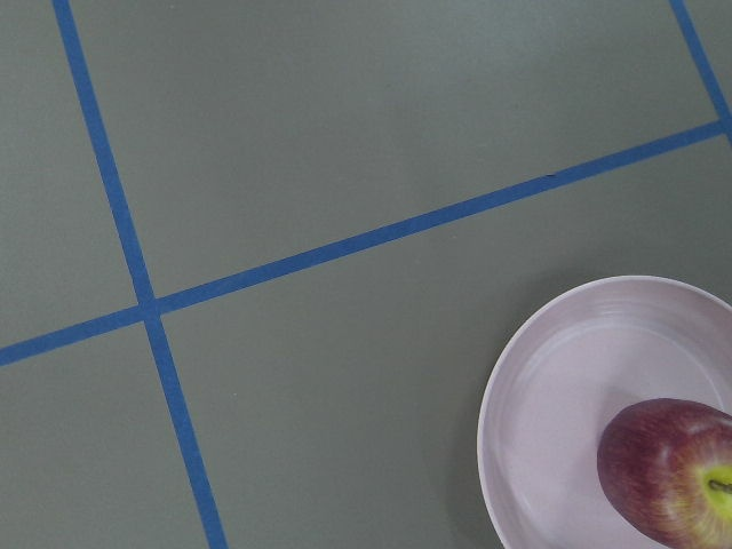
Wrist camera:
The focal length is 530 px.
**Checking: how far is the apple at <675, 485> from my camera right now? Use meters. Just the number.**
0.265

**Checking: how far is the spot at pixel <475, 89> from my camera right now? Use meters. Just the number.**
0.361

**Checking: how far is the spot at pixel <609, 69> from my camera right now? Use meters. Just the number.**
0.369

